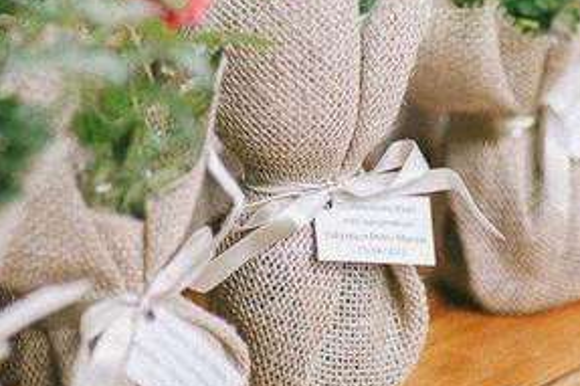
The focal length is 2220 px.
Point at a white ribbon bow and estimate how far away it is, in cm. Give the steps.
Pixel: (322, 195)
Opposite edges: (192, 287), (451, 170)
Apparent size = √((451 − 192)² + (287 − 170)²) = 284 px
Real size ≈ 10.7 cm
Depth = focal length × real size / apparent size = 2220 × 10.7 / 284 = 83.6 cm
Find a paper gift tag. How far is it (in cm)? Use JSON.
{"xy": [184, 370], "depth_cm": 78.4}
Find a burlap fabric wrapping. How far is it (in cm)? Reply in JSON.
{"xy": [306, 144], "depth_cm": 81.6}
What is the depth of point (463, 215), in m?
0.909
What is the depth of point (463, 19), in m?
0.864
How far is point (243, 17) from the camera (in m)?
0.797
